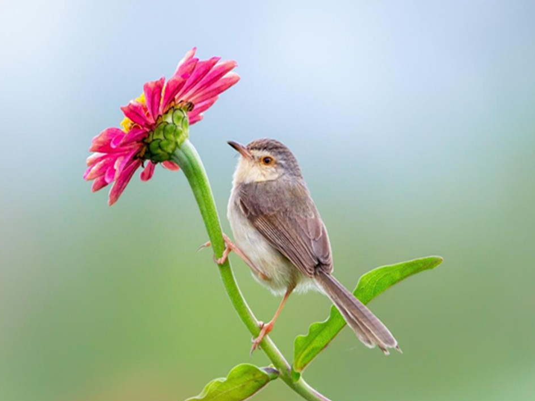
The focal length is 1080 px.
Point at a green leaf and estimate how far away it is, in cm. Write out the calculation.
Location: (365, 296)
Edges: (294, 358), (436, 255)
Size in the image = √((436 - 294)² + (358 - 255)²) = 175 px
Real size ≈ 7.0 cm
Depth = focal length × real size / size in the image = 1080 × 7.0 / 175 = 43.2 cm
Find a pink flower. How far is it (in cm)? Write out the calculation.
Location: (150, 116)
Edges: (91, 185), (232, 60)
Size in the image = √((232 - 91)² + (185 - 60)²) = 188 px
Real size ≈ 7.2 cm
Depth = focal length × real size / size in the image = 1080 × 7.2 / 188 = 41.4 cm
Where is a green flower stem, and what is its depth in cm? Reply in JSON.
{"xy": [241, 306], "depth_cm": 39.7}
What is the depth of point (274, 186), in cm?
61.5
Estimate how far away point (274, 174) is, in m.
0.632
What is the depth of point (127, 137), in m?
0.403
